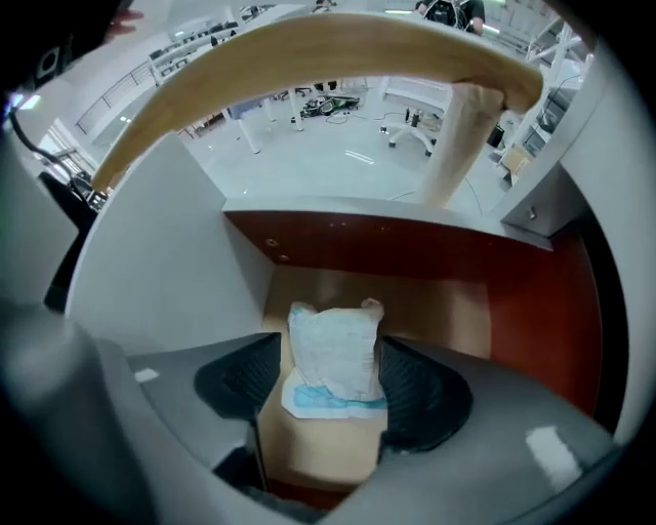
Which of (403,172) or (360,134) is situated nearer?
(403,172)

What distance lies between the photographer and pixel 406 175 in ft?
2.768

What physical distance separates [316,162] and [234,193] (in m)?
0.602

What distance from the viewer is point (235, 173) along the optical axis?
998mm

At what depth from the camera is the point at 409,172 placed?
853mm

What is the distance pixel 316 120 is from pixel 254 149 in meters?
0.719

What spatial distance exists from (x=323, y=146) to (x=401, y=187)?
2.239 ft

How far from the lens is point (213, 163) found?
1105 mm

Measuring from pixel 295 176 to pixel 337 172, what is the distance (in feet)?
0.881

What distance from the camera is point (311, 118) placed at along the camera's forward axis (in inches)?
50.52

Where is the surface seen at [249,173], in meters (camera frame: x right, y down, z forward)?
(-0.602, -0.640, 0.975)

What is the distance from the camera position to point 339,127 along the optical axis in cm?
113.8

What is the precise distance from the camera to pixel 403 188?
806 millimetres

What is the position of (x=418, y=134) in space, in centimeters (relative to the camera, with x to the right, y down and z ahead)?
(66.9, -96.4, 89.5)

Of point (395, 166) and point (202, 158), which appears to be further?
point (202, 158)

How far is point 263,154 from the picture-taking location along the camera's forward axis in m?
1.059

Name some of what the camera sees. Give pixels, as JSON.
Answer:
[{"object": "curved wooden rail", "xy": [309, 56]}, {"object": "drawer", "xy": [410, 251]}]
